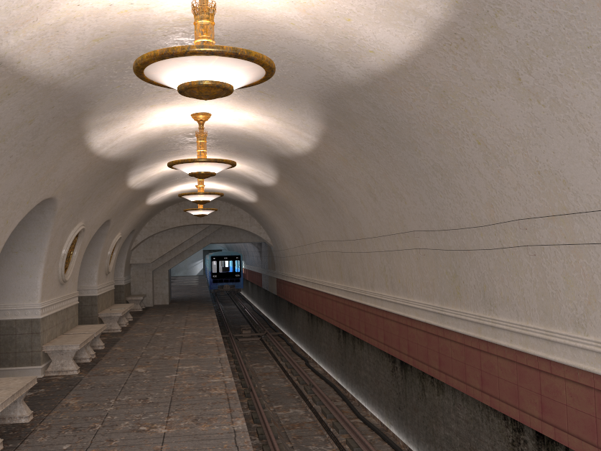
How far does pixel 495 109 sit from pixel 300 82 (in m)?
2.67

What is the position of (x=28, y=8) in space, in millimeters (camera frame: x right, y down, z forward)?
(-1897, -1509, 4364)

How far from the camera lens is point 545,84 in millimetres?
4219

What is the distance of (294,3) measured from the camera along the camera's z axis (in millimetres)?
5072

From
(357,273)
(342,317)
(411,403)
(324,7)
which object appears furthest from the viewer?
(342,317)

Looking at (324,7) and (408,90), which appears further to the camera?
(408,90)

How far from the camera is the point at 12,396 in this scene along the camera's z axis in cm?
689

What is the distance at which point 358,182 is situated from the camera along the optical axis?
936 cm

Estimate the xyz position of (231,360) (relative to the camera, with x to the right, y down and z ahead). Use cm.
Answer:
(-193, 377, 1790)

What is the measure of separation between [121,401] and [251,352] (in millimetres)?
11344

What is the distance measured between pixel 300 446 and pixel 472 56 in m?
7.47

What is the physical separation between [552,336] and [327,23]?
323cm

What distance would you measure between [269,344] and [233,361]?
299 cm

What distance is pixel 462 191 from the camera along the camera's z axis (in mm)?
6400

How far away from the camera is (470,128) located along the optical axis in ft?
17.9

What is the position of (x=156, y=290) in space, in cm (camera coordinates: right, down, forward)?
(-579, 261, 2550)

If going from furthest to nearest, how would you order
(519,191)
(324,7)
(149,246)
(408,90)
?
(149,246) → (408,90) → (519,191) → (324,7)

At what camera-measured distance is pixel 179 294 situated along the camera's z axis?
103 feet

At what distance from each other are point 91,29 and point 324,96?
9.25 feet

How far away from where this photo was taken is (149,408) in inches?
323

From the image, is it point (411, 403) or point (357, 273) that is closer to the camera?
point (411, 403)

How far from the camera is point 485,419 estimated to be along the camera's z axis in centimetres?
703

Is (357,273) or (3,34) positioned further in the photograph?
(357,273)
